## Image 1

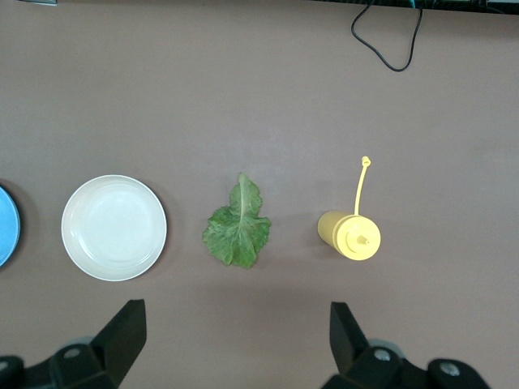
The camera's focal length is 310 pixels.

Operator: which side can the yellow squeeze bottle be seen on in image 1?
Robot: right
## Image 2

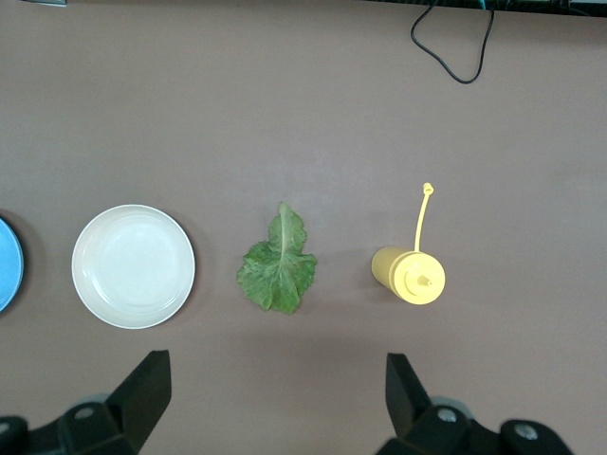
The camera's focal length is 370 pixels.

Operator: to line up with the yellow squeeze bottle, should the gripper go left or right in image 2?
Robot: right
